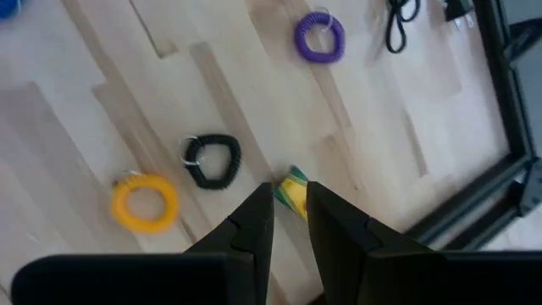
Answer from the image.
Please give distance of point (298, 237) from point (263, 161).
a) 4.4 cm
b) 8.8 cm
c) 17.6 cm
b) 8.8 cm
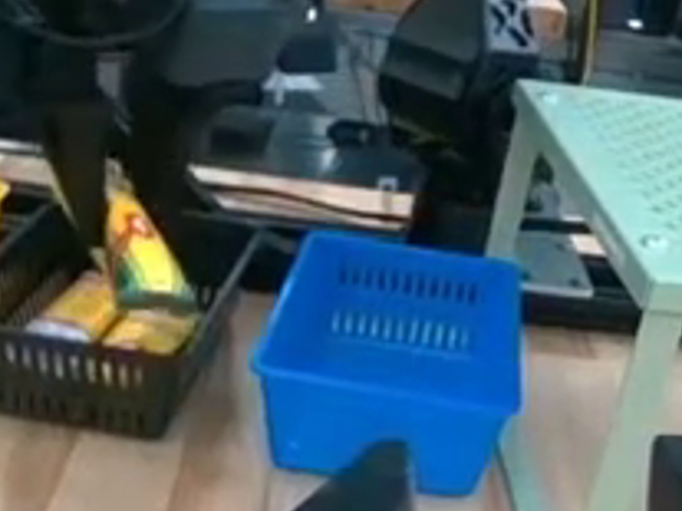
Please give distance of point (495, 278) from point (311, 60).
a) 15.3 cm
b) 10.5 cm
a) 15.3 cm
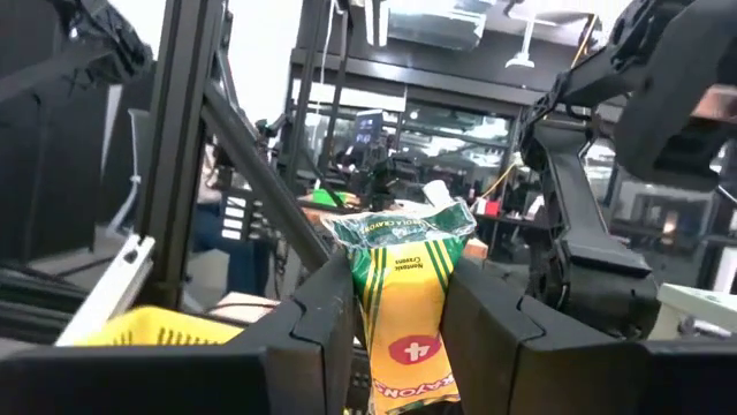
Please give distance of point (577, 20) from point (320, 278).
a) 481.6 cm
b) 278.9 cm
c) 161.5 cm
a) 481.6 cm
